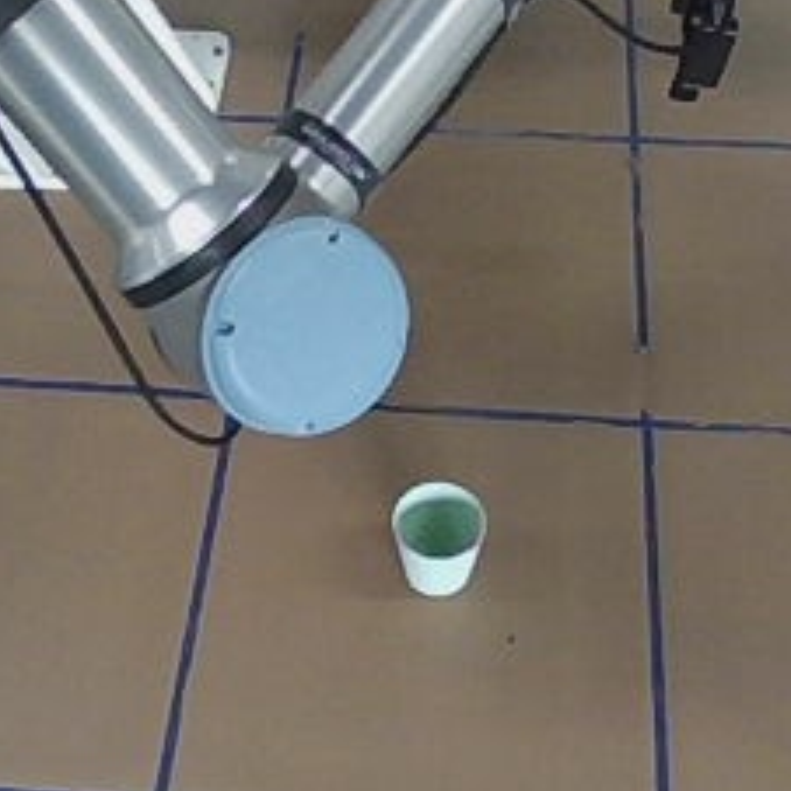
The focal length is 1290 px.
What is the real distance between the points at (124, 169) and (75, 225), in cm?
77.6
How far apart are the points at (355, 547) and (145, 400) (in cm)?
26.4
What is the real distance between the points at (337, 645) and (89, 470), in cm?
29.8
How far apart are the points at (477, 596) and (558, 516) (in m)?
0.113
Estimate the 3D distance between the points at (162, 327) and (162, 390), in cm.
57.7
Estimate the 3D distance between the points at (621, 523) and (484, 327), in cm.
25.9
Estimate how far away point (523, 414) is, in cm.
123.8
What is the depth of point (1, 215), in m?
1.394
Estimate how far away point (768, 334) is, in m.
1.308
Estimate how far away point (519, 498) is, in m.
1.190
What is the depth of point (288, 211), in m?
0.672
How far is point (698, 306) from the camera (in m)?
1.329
